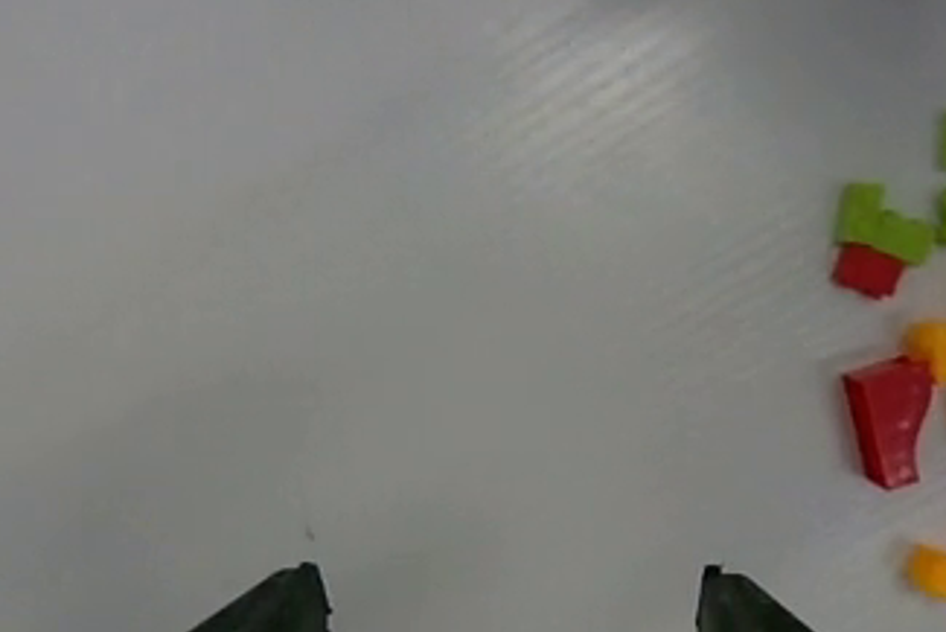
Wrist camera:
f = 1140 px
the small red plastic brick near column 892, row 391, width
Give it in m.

approx. 0.019 m

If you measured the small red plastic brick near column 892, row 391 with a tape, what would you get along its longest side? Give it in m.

approx. 0.033 m

